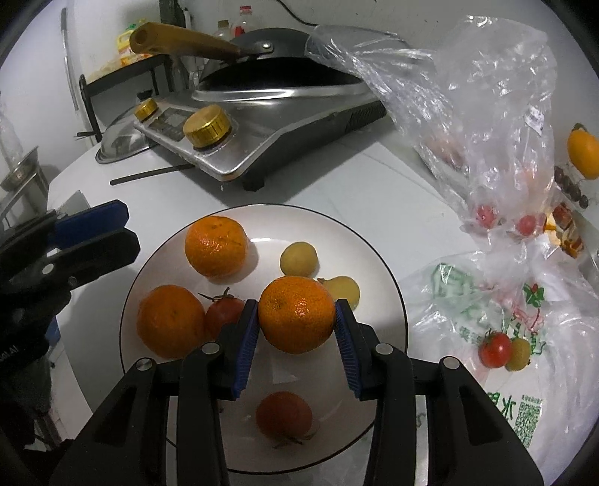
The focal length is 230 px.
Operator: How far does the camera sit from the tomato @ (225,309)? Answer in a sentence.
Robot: The depth is 0.122 m.
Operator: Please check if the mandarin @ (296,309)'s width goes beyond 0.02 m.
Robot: Yes
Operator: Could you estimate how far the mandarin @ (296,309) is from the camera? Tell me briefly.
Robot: Roughly 0.101 m from the viewpoint.
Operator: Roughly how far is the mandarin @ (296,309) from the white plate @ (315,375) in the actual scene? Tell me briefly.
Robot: About 0.054 m.
